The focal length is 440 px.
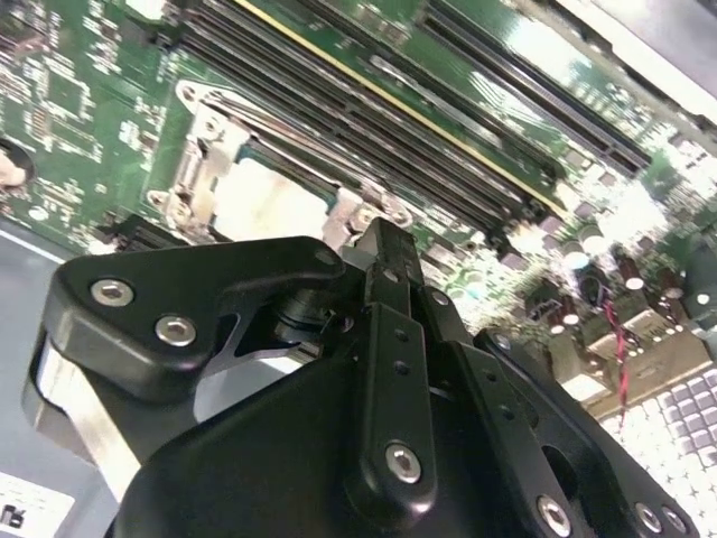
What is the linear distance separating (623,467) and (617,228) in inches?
4.51

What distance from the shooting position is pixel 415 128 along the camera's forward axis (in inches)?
6.33

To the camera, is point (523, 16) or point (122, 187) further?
point (122, 187)

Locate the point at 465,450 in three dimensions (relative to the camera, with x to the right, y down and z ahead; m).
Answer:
(0.020, 0.033, 0.080)

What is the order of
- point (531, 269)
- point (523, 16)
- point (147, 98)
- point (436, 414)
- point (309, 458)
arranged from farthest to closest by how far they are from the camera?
point (531, 269), point (147, 98), point (523, 16), point (436, 414), point (309, 458)

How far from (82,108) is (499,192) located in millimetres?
170

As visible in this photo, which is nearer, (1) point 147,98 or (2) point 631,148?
(2) point 631,148

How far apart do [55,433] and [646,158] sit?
17.6cm

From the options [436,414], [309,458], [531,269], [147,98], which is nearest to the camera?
[309,458]

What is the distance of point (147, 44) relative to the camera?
14.0 cm

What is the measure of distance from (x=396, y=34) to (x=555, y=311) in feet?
0.438

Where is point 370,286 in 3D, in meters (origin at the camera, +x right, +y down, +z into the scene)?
(0.003, 0.005, 0.116)

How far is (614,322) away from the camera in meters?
0.172

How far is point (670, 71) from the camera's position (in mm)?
75

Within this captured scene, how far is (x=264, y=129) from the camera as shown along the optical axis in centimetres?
16.7

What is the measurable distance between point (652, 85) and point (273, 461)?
0.088 meters

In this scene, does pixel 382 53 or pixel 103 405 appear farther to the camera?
pixel 382 53

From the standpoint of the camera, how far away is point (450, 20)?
129mm

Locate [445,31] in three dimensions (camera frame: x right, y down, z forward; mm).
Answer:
(26, -70, 131)

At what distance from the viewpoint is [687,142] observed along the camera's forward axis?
149 mm

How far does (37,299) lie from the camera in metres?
0.213

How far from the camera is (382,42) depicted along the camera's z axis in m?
0.145

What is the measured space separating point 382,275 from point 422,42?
0.258 feet
